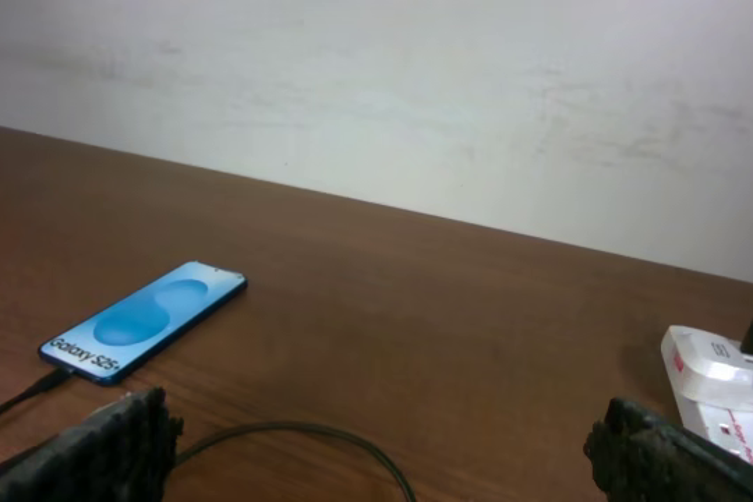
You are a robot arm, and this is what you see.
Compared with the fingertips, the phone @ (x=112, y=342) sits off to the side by 21.5cm left.
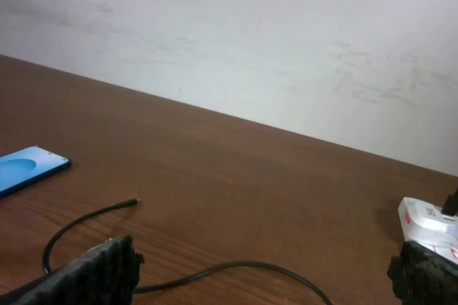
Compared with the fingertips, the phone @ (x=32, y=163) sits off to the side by 32.3cm left.
